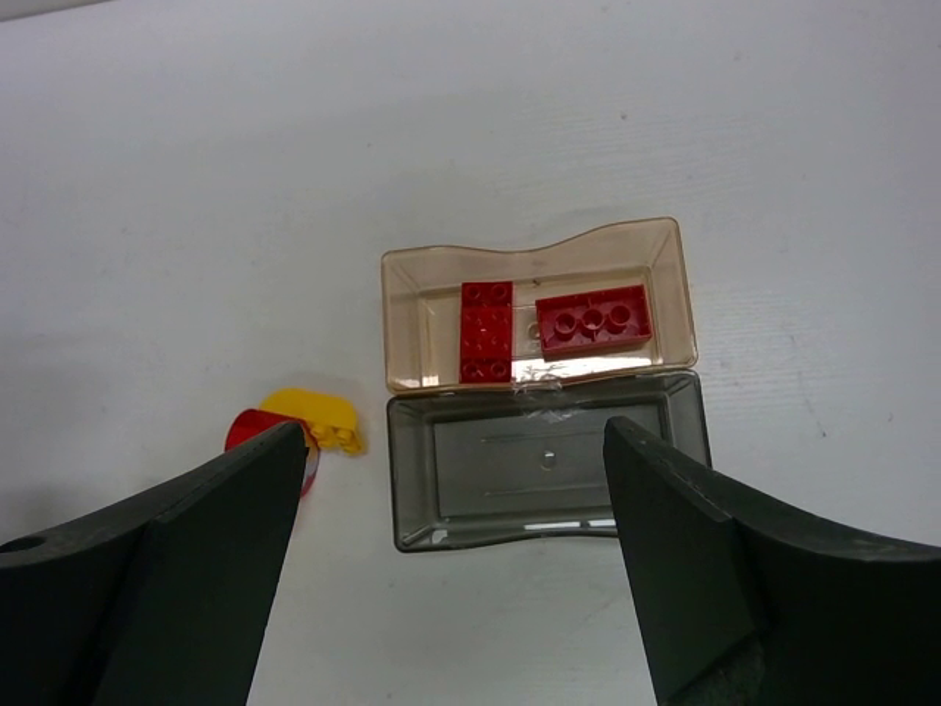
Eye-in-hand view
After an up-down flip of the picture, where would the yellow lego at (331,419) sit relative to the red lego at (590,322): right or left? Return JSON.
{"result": "left"}

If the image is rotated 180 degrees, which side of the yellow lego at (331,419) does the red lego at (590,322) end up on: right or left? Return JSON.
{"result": "left"}

